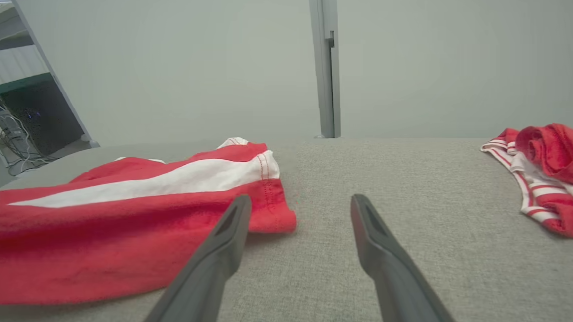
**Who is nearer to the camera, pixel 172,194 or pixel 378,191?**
Pixel 172,194.

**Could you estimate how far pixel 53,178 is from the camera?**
16.2in.

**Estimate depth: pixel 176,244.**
7.2in.

